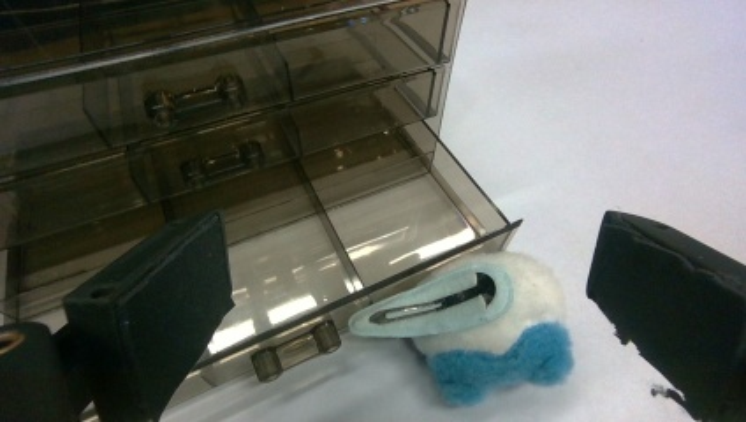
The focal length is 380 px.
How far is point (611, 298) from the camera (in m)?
0.081
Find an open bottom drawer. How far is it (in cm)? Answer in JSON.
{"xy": [370, 238], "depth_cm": 20.5}
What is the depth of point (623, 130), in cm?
26.4
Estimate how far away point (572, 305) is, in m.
0.184
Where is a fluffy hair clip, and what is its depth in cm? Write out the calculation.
Pixel: (479, 326)
Edges: (445, 266), (478, 399)
Apparent size = sqrt((478 - 445)^2 + (399 - 266)^2) = 137 px
Real size: about 5.3 cm
Distance = focal length * real size / apparent size = 380 * 5.3 / 137 = 14.7 cm
